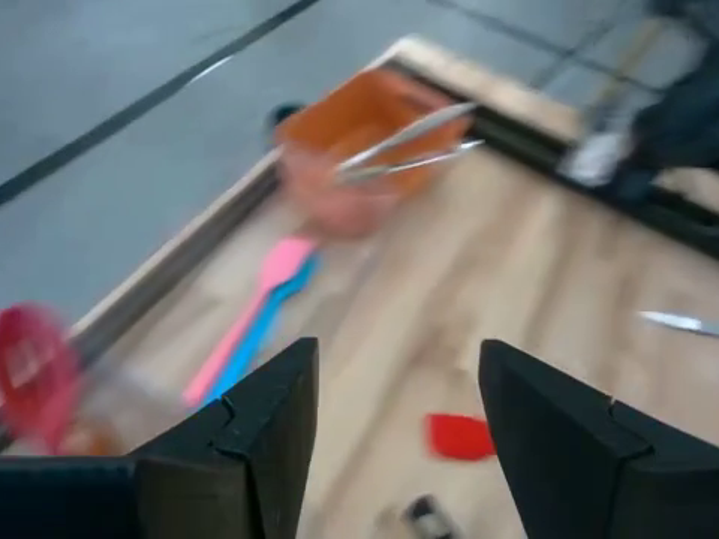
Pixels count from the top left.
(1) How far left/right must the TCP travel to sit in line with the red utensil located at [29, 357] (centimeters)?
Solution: left by 28.5 centimeters
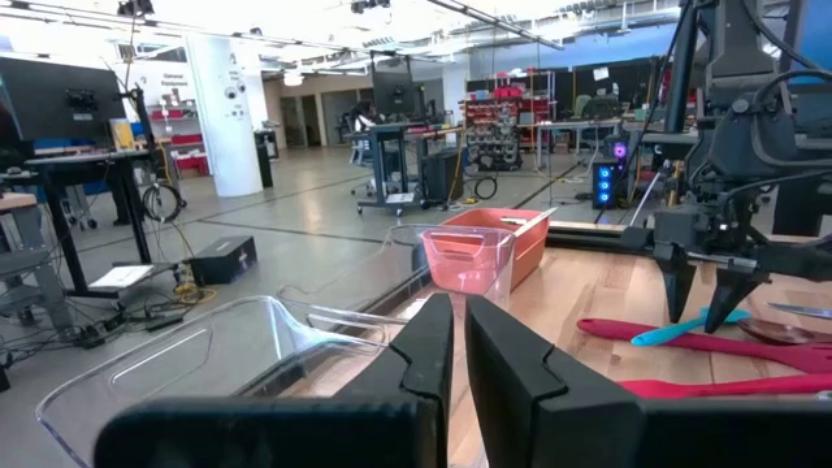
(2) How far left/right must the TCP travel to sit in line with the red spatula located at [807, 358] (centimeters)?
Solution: right by 28.2 centimeters
